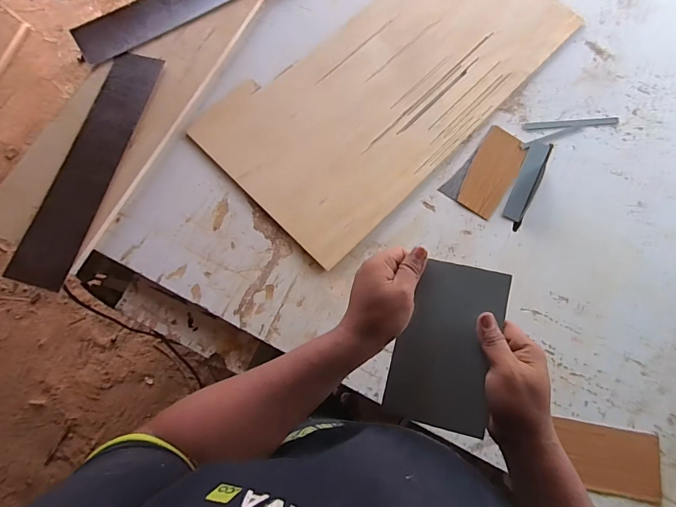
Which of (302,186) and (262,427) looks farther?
(302,186)

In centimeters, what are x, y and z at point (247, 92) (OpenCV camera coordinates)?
(-18.0, -32.2, 78.8)

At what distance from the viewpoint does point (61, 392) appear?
4.167ft

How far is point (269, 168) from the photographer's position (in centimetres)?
75.7

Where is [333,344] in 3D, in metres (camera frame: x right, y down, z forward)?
(-0.005, 0.094, 0.402)

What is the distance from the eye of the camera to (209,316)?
2.338 ft

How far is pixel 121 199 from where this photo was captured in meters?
0.73

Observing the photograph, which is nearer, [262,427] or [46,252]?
[262,427]

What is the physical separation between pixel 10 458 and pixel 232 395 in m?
1.32

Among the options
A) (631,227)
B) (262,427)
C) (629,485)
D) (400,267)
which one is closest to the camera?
(262,427)

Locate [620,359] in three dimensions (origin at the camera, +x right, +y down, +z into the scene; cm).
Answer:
(49.8, 18.7, 67.3)

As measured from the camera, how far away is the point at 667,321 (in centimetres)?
68.8

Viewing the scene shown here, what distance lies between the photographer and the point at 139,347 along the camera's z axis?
1.35m

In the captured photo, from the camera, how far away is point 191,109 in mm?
772

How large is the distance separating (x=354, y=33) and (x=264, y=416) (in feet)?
2.48

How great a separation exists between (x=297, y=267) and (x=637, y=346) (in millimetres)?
619

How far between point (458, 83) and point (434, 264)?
0.51 metres

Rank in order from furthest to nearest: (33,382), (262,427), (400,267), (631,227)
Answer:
(33,382)
(631,227)
(400,267)
(262,427)

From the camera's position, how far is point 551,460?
0.36 m

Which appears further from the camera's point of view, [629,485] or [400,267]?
[629,485]

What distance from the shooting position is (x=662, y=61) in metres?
0.79

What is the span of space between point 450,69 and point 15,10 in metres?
1.93

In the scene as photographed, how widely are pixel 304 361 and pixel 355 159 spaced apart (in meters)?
0.46
